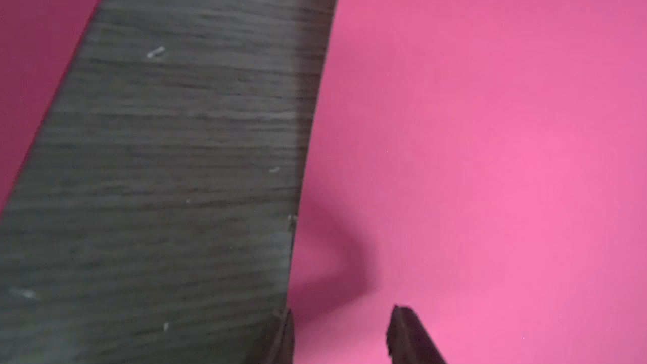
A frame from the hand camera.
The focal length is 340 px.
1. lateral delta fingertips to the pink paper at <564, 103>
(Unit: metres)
right by 0.069
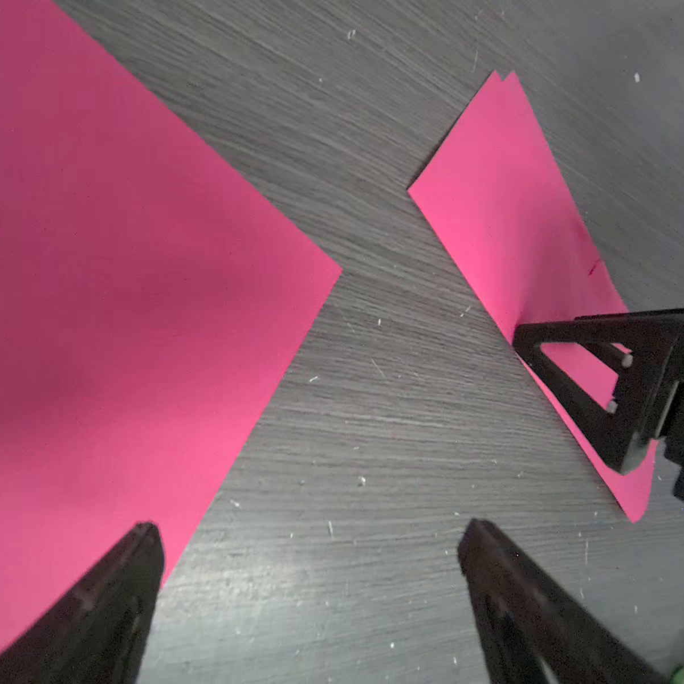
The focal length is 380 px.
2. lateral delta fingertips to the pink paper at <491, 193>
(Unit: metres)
right by 0.106
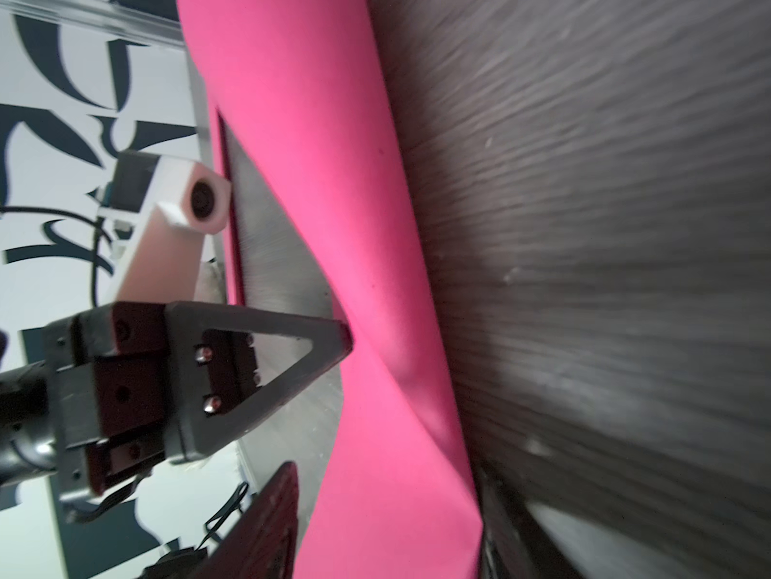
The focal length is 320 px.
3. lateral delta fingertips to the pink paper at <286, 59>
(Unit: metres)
left by 0.033
